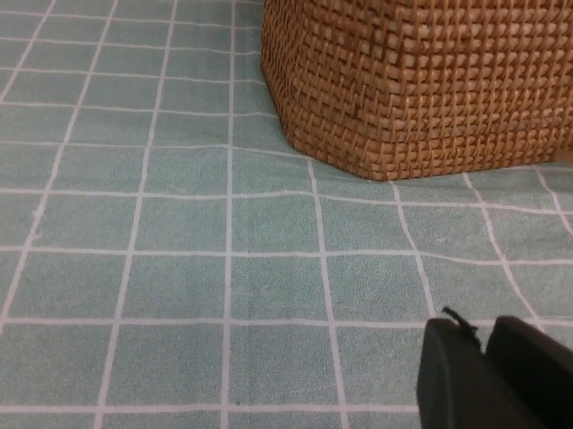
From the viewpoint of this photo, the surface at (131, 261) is 25.3 cm away.
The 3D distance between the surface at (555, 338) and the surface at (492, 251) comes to 5.4 cm.
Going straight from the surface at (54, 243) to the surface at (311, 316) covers 12.8 cm.
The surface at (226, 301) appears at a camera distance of 24.4 cm.
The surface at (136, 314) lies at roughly 23.3 cm from the camera.
